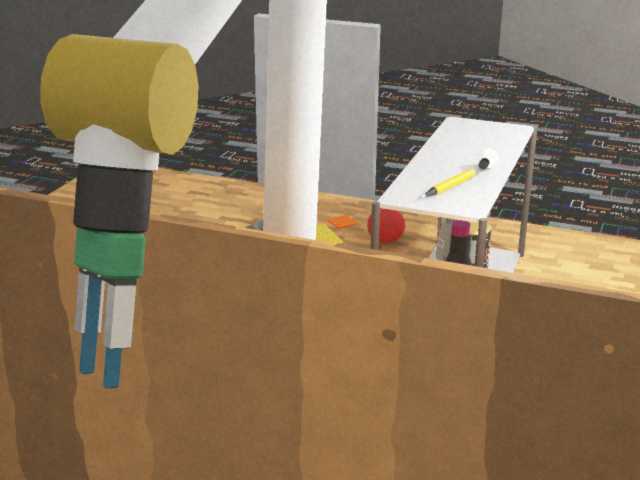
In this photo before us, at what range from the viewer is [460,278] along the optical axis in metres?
1.106

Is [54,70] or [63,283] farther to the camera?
[63,283]

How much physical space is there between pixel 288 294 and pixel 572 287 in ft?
1.139

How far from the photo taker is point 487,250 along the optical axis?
1.845 meters

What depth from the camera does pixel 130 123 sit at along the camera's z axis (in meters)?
0.885

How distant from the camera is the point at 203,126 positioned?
479.9 cm

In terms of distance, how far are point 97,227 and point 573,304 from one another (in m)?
0.524

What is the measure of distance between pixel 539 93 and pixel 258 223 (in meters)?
3.763

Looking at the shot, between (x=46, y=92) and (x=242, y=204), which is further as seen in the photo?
(x=242, y=204)

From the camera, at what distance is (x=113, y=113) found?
2.901 feet

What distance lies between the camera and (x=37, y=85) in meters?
4.760

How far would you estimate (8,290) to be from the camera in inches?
54.10

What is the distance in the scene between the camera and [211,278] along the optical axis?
1235 mm

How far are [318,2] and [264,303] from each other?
1.396 ft

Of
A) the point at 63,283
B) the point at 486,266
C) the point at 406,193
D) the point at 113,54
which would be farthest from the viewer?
the point at 486,266

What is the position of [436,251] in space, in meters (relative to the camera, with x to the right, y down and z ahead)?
(0.236, 0.023, 1.946)

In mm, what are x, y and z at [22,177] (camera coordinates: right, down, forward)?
(-1290, -271, 4165)

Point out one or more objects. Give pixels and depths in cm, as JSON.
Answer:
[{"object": "marker", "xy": [450, 183], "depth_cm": 156.8}]
